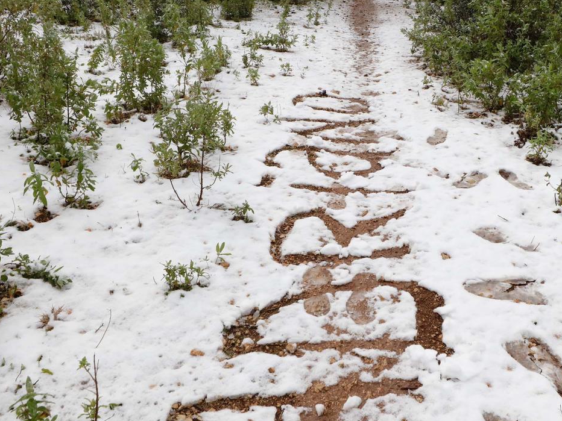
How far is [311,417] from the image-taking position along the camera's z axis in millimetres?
2532

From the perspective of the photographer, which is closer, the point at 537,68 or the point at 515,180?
the point at 515,180

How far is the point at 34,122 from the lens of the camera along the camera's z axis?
4890 millimetres

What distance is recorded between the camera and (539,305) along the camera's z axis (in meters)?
2.87

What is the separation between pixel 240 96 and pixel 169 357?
438 cm

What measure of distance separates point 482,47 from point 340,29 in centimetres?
523

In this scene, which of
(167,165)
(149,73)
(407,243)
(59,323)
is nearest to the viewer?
(59,323)

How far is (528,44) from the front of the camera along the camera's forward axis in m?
5.85

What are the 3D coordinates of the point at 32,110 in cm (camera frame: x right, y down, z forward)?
(-216, -96, 493)

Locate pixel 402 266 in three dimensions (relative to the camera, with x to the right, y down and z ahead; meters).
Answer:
(0.90, 0.40, 3.41)

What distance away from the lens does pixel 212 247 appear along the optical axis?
373 cm

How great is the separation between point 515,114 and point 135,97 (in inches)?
176

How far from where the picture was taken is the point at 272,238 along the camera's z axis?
3.86m

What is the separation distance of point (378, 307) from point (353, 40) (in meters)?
8.28

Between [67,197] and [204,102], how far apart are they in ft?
5.91

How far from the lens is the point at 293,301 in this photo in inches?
129

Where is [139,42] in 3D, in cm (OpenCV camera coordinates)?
(-153, -196, 581)

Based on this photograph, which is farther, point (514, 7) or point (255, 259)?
point (514, 7)

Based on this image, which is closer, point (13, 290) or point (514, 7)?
point (13, 290)

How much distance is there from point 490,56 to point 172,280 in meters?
5.25

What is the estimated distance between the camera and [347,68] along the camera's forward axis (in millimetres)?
8070

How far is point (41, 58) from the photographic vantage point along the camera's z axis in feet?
16.5

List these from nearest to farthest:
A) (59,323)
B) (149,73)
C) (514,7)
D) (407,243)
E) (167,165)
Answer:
(59,323)
(407,243)
(167,165)
(149,73)
(514,7)
